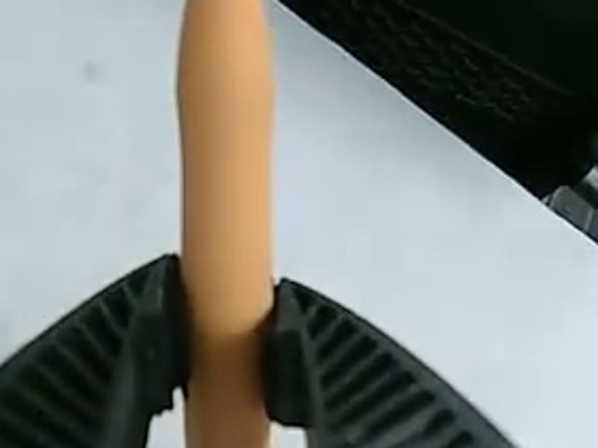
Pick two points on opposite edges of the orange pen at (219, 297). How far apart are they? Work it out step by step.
Real size ~ 1.2 cm
Edge pixels: (186, 297), (272, 297)
Size in the image = 272 - 186 = 86 px
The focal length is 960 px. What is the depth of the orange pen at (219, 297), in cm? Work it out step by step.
Distance = focal length * real size / size in the image = 960 * 1.2 / 86 = 13.4 cm
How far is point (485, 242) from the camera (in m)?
0.517
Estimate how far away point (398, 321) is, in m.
0.471
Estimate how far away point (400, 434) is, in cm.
10.6
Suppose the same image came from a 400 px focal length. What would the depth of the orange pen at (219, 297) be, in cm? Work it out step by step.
Distance = focal length * real size / size in the image = 400 * 1.2 / 86 = 5.6 cm
